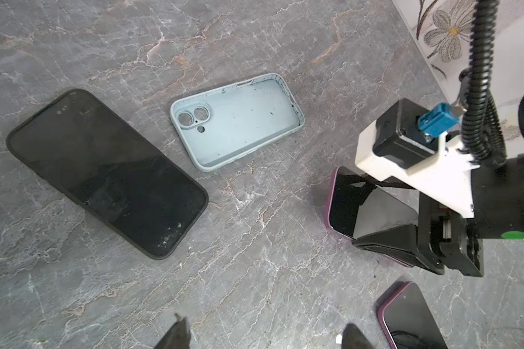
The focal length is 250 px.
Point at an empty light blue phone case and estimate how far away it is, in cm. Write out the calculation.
Location: (236, 120)
Edge pixels: (222, 86), (253, 151)
Size in pixels = √((253 - 222)² + (151 - 86)²) = 72 px
Actual size ≈ 7.8 cm
Depth = focal length · actual size / size in pixels = 250 · 7.8 / 72 = 27.1 cm
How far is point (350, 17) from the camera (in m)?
0.426
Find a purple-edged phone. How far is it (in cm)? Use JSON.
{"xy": [364, 209], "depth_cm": 26.6}
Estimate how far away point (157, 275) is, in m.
0.216
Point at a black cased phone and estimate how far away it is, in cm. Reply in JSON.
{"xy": [108, 175], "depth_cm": 21.2}
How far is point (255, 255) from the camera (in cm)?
25.4
